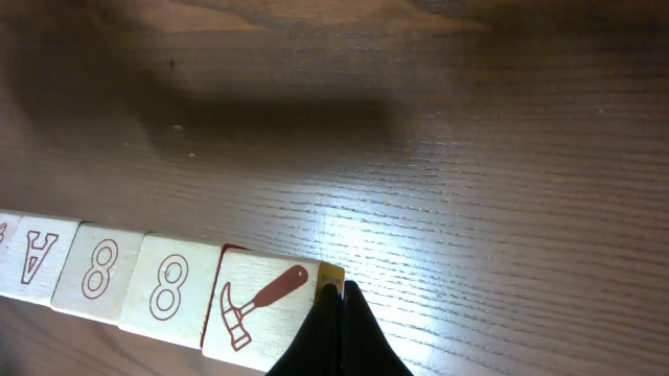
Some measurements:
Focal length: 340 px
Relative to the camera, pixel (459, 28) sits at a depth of 14 centimetres.
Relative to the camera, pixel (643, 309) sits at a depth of 15 centimetres.
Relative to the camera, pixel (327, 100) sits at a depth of 17 centimetres.
